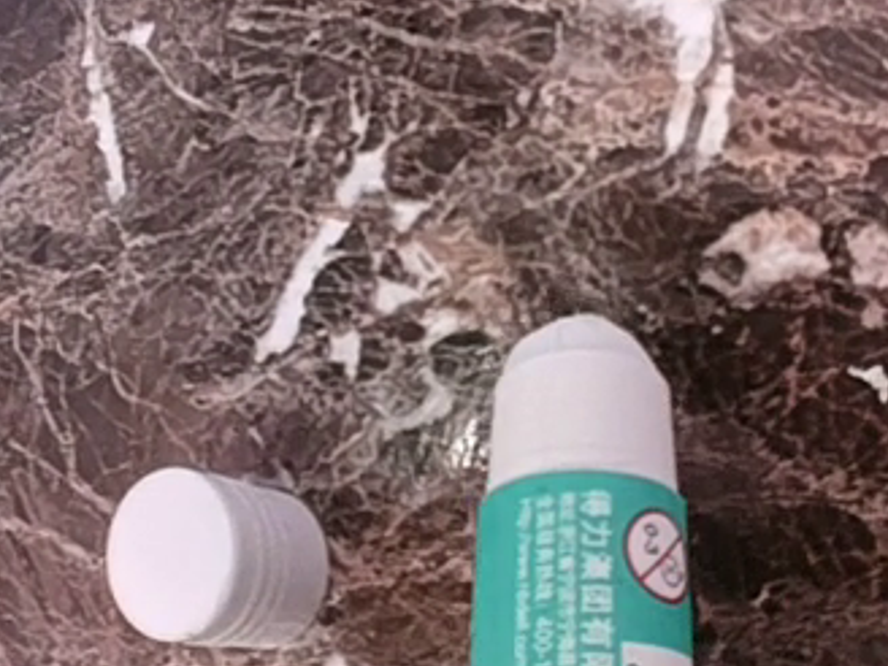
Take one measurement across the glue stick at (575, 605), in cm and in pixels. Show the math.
Physical span ~ 2.2 cm
Edges: (475, 605), (694, 605)
Span in the image = 694 - 475 = 219 px
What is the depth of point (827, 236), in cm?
12.0
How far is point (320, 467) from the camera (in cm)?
13.0
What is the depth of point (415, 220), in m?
0.14
